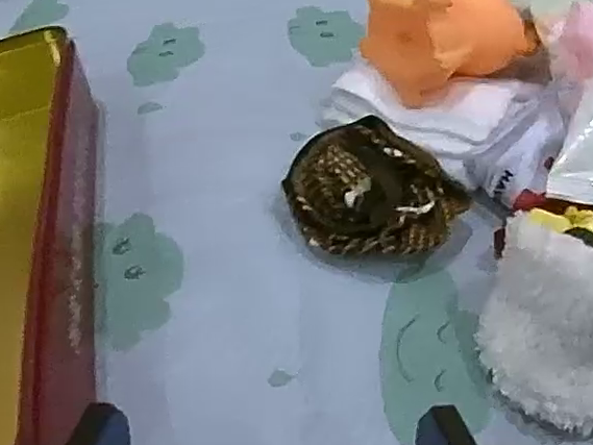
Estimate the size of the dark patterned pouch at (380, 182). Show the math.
Physical size: about 5.3 cm
Edge pixels: (329, 257), (410, 141)
Size in the image = sqrt((410 - 329)^2 + (257 - 141)^2) = 141 px
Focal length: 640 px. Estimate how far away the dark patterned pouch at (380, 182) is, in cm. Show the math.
Distance from the camera = focal length * physical size / size in the image = 640 * 5.3 / 141 = 24.1 cm
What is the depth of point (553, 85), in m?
0.246
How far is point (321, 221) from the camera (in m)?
0.230
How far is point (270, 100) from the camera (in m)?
0.307
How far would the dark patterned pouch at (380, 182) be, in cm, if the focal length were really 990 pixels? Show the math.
Distance from the camera = focal length * physical size / size in the image = 990 * 5.3 / 141 = 37.2 cm
